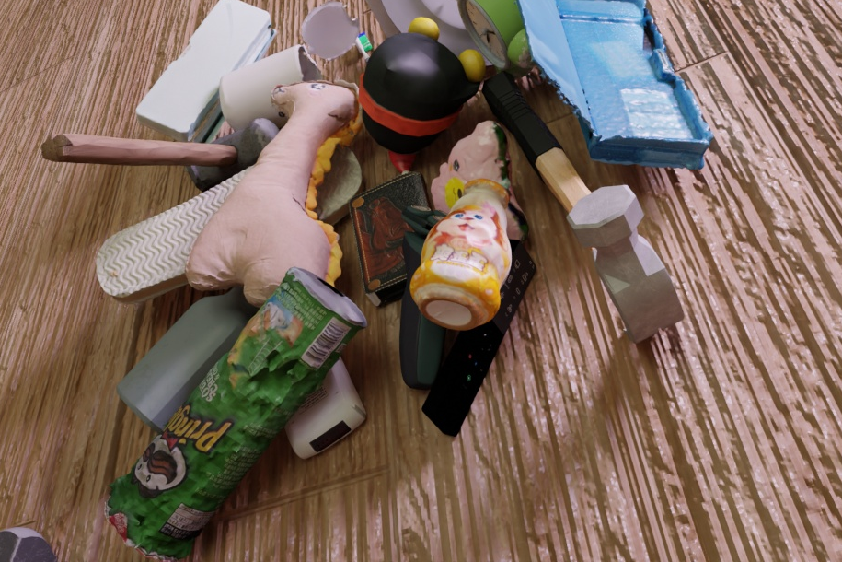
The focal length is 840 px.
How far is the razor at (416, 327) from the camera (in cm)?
63.8
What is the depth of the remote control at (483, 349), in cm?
61.0
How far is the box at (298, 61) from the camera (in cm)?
91.4
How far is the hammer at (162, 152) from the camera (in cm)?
75.6
